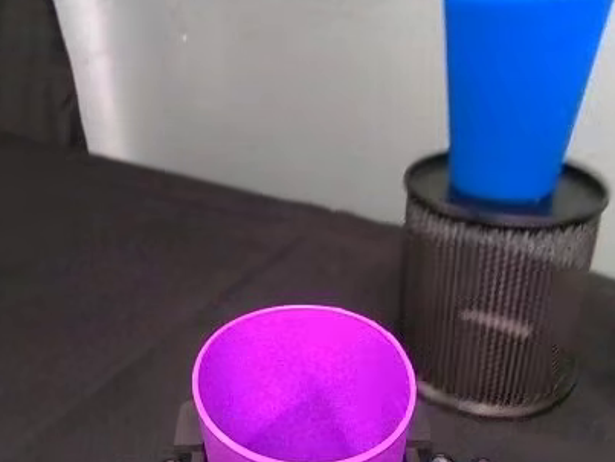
**Question:** How far is it from the purple cup @ <302, 418> over to the blue cup @ <522, 84> (m)? Format: JSON
**Answer:** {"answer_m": 0.146}

**Question:** How far is it from the spot at <124, 238> over to the spot at <160, 398> (m)? Format: JSON
**Answer:** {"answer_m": 0.177}

**Question:** How far is it from the spot at <11, 125> over to the spot at <208, 202> (m)? Format: JSON
**Answer:** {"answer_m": 0.505}

**Question:** How far is it from the spot at <160, 319> over to the spot at <455, 55> (m)? Format: JSON
**Answer:** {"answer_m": 0.214}

**Question:** Distance of the purple cup @ <302, 418> from the lens (m)? Format: JSON
**Answer:** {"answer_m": 0.164}

**Question:** From the camera, how far is the spot at <208, 202> (m)? Format: JSON
**Answer:** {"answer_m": 0.488}

**Question:** Which lies at the greater depth: the spot at <455, 55> or the spot at <11, 125>? Format: JSON
**Answer:** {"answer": "spot at <11, 125>"}

**Question:** Next: the blue cup @ <522, 84> or the spot at <160, 319>, which is closer to the camera? Format: JSON
**Answer:** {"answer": "blue cup @ <522, 84>"}

